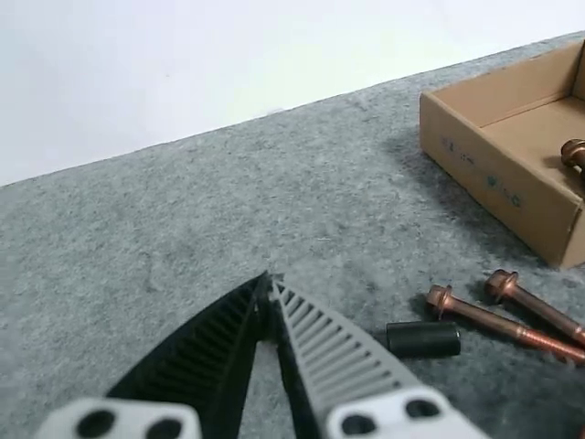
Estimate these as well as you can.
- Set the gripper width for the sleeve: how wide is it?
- 1.7 cm
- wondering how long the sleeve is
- 3.4 cm
